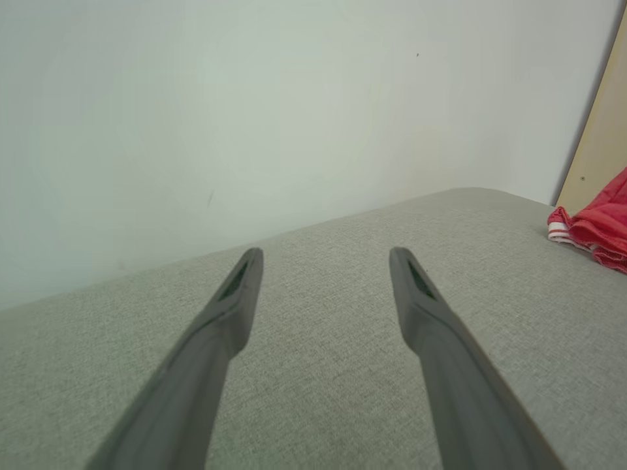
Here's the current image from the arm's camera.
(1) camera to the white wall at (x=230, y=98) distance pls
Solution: 15.5 inches
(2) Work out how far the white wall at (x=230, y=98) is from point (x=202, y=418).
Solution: 15.5 inches
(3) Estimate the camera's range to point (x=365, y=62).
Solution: 18.8 inches
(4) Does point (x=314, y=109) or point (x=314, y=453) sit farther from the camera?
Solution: point (x=314, y=109)
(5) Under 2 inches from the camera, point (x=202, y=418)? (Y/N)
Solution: N
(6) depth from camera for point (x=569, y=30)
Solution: 29.0 inches
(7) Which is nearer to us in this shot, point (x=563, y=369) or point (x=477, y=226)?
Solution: point (x=563, y=369)
